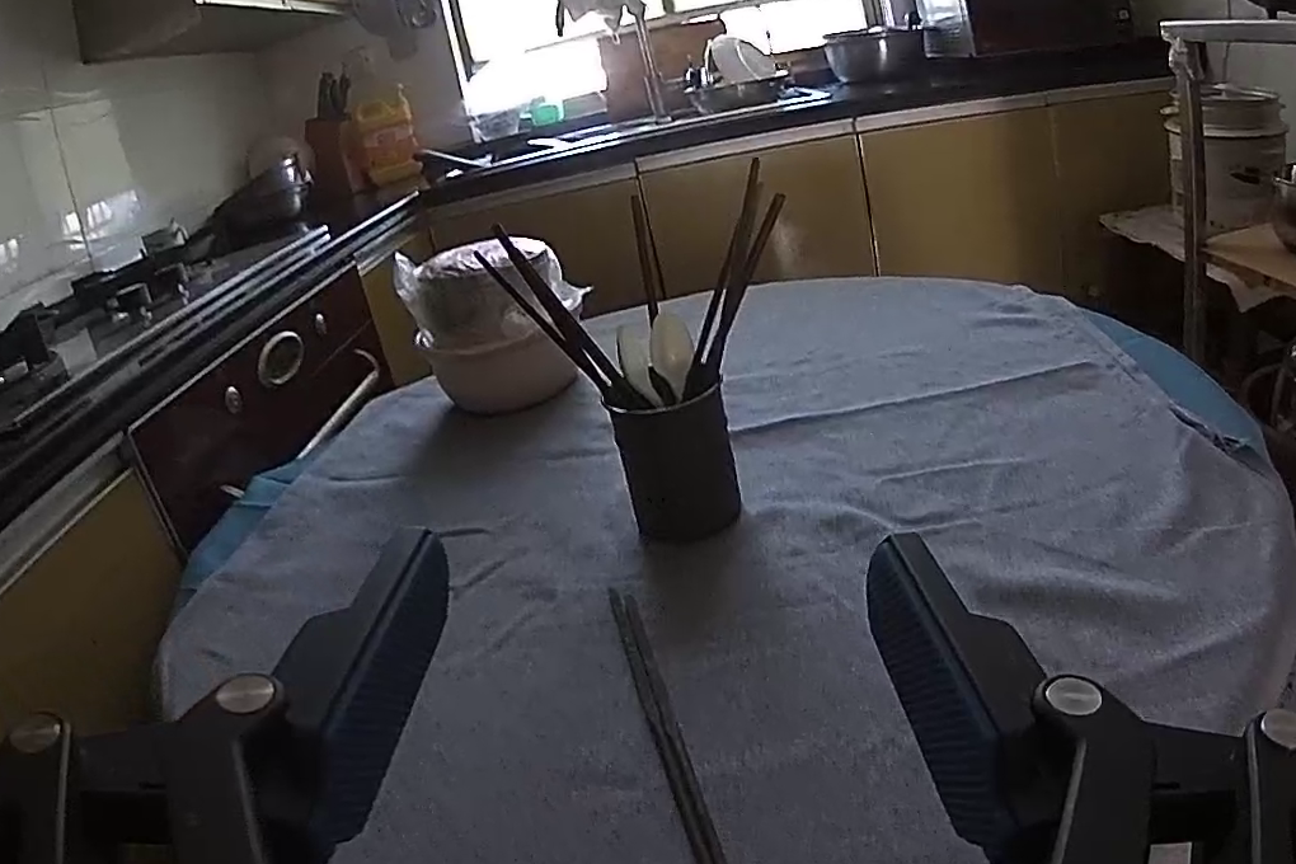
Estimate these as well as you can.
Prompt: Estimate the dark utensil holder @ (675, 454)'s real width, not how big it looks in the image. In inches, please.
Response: Close to 2.9in.

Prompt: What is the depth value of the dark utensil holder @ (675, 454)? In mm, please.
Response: Roughly 483mm from the viewpoint.

